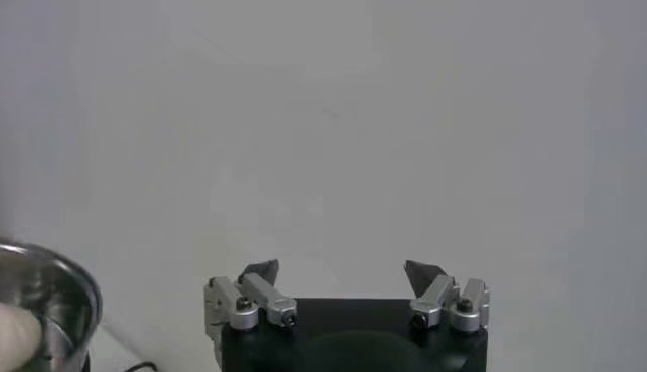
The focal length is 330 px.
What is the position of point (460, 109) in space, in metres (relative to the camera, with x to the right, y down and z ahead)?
(0.135, -0.075, 0.326)

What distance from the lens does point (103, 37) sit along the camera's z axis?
612 millimetres

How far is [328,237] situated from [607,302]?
0.876ft

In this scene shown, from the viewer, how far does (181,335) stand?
51.1cm

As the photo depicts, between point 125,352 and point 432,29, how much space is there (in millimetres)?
652

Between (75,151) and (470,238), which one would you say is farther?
(75,151)

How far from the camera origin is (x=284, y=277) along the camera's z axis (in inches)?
16.81

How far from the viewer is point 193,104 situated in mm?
501

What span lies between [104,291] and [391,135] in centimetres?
57.8

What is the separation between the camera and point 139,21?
566 millimetres

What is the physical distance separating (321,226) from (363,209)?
58 millimetres

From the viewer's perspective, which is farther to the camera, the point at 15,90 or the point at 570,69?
the point at 15,90

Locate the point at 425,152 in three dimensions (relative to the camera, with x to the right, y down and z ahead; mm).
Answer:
(106, -35, 343)

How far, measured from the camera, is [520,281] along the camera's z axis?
11.96 inches

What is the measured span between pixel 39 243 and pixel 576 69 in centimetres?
93.5

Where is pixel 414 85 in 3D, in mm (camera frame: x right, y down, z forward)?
(95, -105, 347)

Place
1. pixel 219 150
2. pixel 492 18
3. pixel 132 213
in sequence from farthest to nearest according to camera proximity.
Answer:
1. pixel 132 213
2. pixel 219 150
3. pixel 492 18

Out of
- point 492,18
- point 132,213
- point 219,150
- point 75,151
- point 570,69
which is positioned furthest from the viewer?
point 75,151

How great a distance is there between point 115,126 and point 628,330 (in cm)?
73.0

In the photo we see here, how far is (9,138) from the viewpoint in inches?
29.65

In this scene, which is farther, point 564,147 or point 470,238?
point 470,238

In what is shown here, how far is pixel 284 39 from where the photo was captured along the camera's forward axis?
427 millimetres

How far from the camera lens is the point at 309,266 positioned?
0.410 meters
